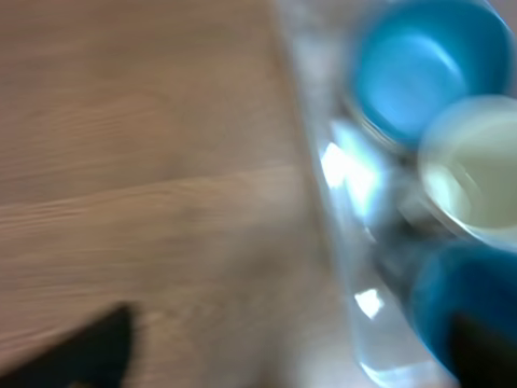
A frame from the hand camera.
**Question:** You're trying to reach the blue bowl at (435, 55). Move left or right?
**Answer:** right

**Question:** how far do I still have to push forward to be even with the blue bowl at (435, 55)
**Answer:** about 36.8 cm

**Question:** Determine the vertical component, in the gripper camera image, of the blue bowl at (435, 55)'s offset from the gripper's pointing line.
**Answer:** up 4.0 cm

